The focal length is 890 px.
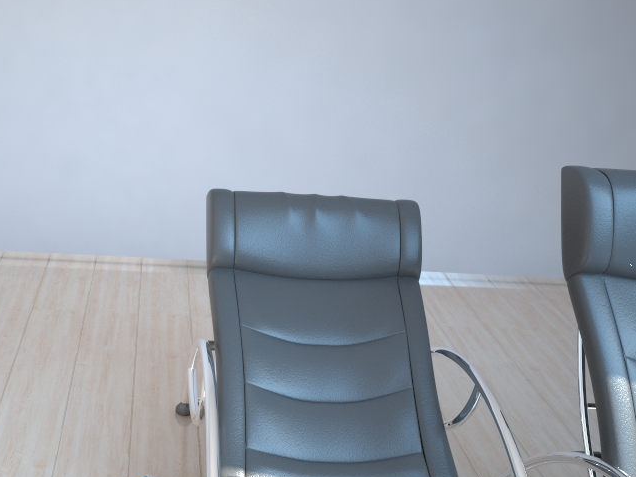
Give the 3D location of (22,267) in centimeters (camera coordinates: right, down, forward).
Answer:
(-156, 15, 460)

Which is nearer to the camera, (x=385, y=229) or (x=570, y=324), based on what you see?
(x=385, y=229)

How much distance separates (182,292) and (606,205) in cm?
257

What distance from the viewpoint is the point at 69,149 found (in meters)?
4.55

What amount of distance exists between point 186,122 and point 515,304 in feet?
6.66

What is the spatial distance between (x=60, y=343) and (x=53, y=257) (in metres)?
1.01

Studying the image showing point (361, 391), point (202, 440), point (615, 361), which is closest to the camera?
point (615, 361)

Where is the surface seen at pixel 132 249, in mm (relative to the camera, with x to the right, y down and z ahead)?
(-1013, 60, 4796)

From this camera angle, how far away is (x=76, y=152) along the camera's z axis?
4.56m

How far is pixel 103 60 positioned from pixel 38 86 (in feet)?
1.18

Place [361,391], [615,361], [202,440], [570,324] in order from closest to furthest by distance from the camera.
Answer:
[615,361] → [361,391] → [202,440] → [570,324]

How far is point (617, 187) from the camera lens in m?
2.50

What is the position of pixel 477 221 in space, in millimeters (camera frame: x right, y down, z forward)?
(896, -98, 5077)

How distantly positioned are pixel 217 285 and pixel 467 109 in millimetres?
2435

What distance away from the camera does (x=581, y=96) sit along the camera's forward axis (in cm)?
492

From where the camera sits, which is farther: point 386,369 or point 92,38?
point 92,38

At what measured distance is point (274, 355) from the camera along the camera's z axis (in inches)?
108

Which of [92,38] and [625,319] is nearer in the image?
[625,319]

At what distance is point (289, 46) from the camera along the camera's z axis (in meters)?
4.56

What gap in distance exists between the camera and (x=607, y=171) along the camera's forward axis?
2558mm

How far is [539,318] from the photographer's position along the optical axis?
4773mm

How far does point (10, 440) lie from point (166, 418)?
0.58 metres

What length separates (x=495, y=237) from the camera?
16.8 feet
